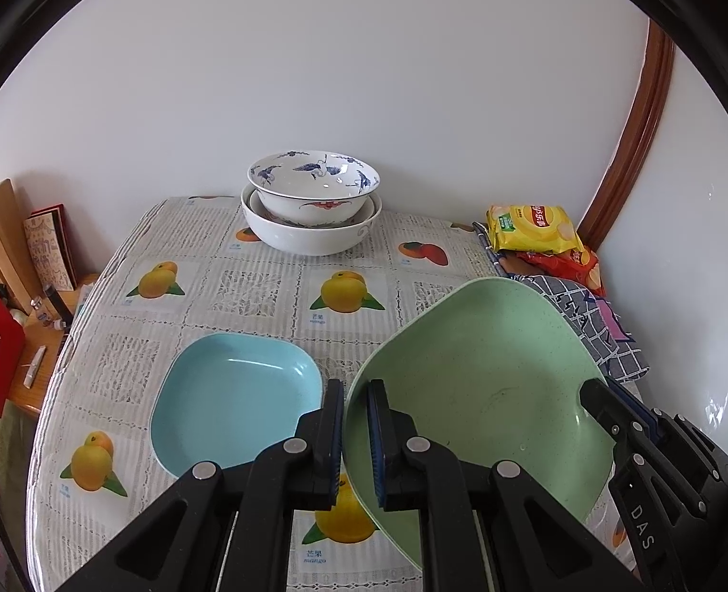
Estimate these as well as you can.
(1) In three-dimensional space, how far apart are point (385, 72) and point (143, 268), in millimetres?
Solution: 464
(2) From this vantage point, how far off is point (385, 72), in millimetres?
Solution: 368
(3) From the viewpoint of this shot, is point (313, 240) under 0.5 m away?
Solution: Yes.
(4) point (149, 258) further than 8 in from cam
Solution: Yes.
